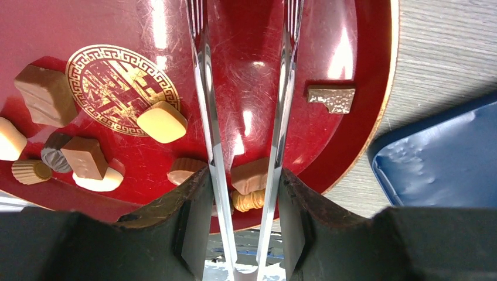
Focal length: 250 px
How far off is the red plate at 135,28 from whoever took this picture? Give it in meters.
0.131
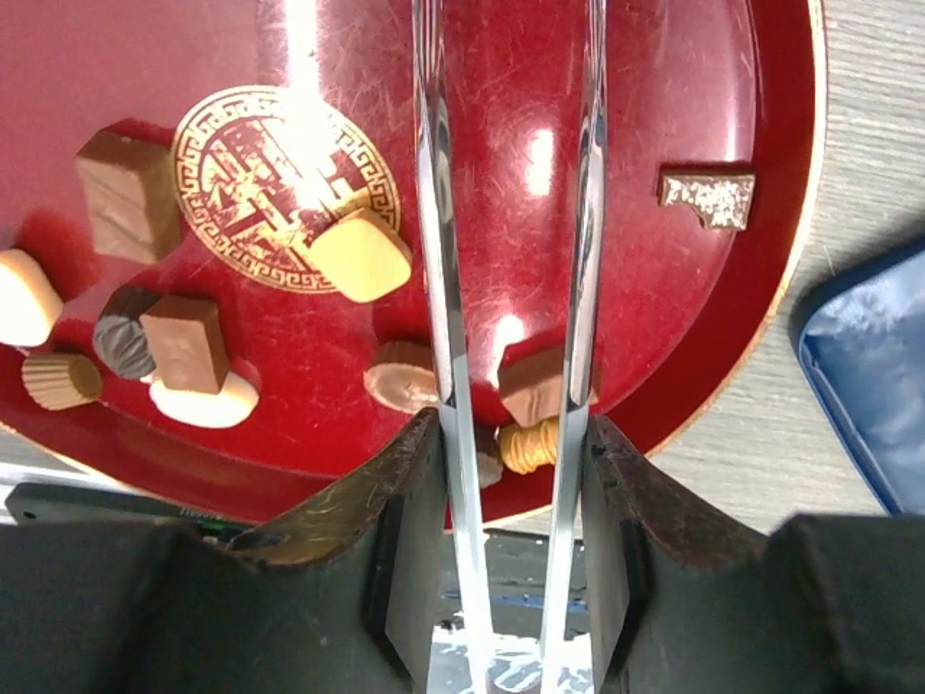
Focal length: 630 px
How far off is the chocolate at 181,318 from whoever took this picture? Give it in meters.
0.209
